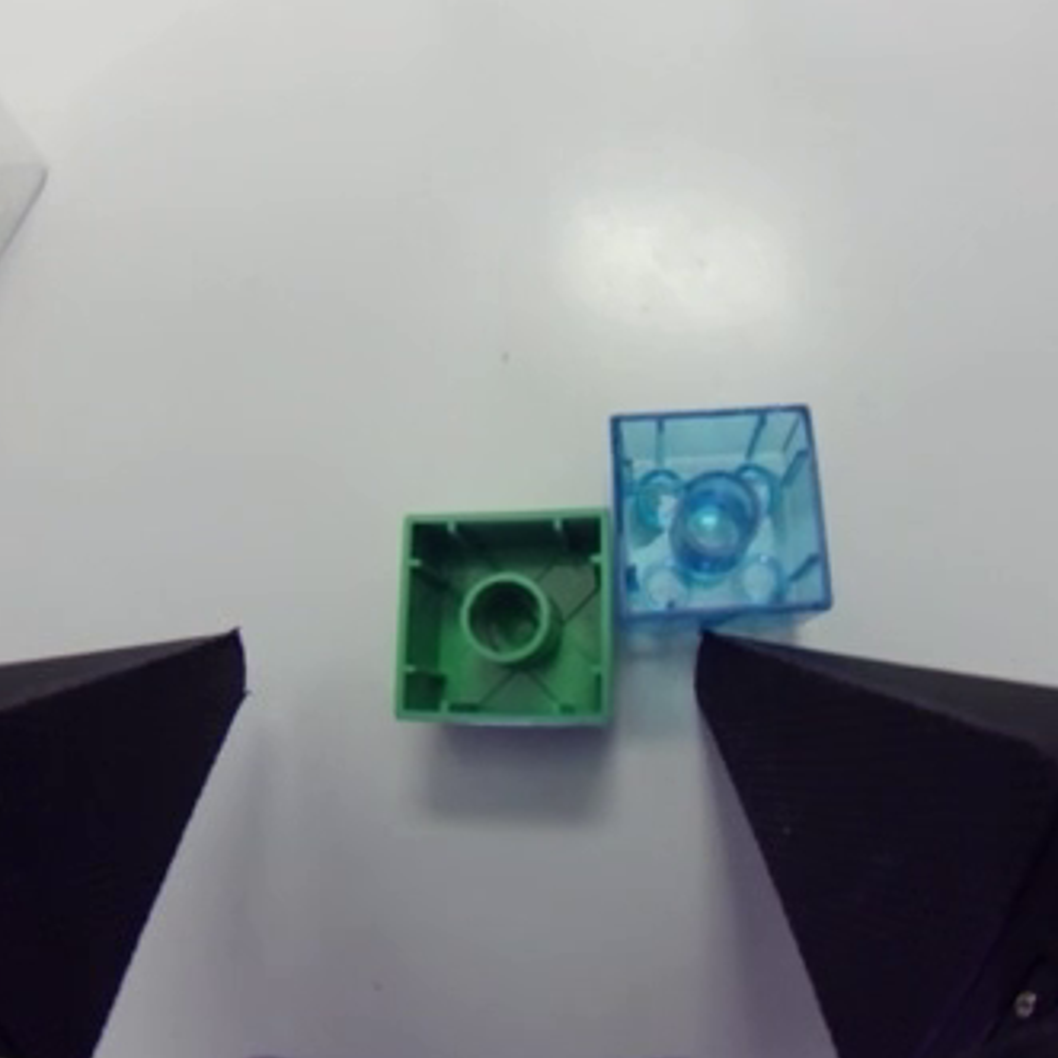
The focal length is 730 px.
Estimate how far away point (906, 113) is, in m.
0.141
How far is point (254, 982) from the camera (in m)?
0.111
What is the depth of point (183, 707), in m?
0.084
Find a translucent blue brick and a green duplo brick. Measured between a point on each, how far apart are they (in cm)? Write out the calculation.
Translucent blue brick: pixel (714, 468), depth ≈ 10.9 cm
Green duplo brick: pixel (503, 660), depth ≈ 10.2 cm
Gap across the image ≈ 4.3 cm
Depth gap = 10.9 − 10.2 = 0.7 cm
Straight-line distance = √(gap across the image² + depth gap²) = √(4.3² + 0.7²) = 4.4 cm
